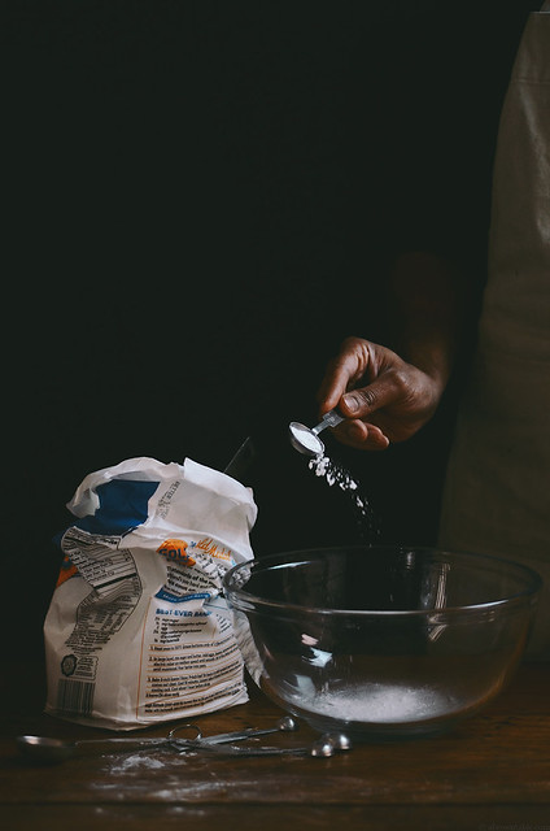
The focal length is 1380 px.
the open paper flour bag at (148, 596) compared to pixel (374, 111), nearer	open paper flour bag at (148, 596)
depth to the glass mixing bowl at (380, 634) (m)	1.0
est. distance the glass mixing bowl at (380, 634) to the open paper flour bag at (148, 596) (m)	0.2
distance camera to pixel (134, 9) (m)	1.4
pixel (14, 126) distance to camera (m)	1.4
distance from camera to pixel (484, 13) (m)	1.4
